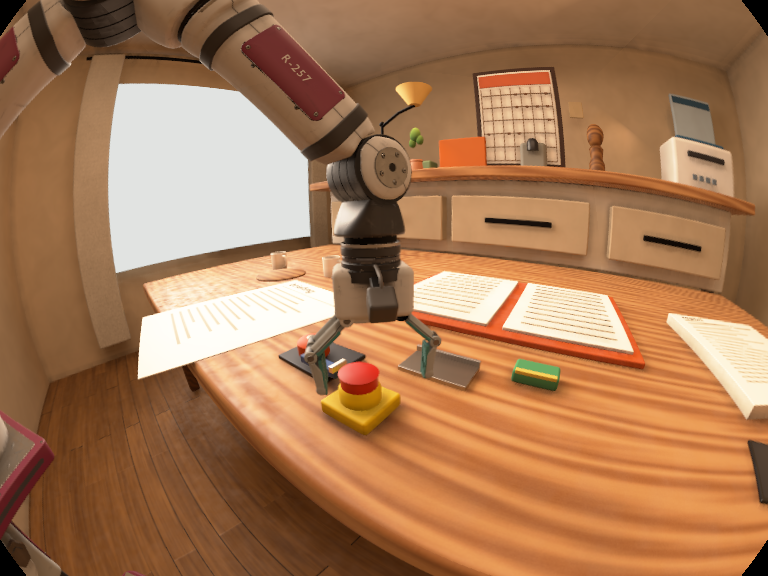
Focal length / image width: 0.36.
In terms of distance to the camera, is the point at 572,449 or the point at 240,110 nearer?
the point at 572,449

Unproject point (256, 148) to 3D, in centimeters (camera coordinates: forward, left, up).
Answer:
(255.3, 140.2, 153.4)

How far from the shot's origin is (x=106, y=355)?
1614mm

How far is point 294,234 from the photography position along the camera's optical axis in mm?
3213

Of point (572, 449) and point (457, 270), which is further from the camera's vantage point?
point (457, 270)

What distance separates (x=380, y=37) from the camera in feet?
6.642

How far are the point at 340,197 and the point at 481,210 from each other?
5.269 feet

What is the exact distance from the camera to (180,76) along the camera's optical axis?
1.679m

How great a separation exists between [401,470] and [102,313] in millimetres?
2678

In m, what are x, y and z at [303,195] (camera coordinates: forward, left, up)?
(3.215, 1.002, 1.151)

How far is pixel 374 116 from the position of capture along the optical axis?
3.167m

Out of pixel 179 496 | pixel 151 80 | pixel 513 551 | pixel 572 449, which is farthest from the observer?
pixel 151 80

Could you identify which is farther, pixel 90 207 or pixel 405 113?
pixel 405 113

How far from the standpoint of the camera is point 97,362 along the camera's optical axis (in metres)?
1.526

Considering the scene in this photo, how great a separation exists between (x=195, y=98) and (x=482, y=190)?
9.196ft

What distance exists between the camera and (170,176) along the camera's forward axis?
1874mm

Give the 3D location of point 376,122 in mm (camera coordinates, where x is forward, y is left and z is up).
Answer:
(3175, 98, 2164)

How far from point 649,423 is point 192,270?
3.201 meters

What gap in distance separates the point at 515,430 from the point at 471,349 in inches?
10.17

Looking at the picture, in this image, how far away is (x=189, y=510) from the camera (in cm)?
67.8

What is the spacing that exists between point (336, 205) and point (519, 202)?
5.138ft

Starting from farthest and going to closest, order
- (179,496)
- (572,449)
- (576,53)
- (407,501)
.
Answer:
1. (576,53)
2. (179,496)
3. (572,449)
4. (407,501)

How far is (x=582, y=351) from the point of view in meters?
0.487
